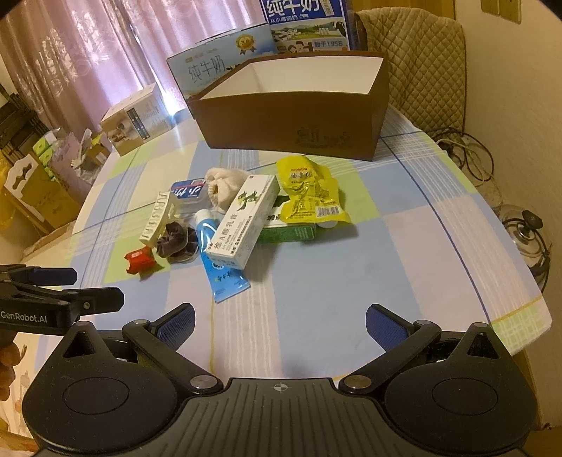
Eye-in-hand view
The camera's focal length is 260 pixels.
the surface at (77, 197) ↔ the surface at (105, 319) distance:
42.7 in
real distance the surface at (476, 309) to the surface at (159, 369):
11.3 in
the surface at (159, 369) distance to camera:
2.5 in
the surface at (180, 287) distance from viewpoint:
12.9 in
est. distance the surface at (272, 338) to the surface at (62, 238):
53.9 in
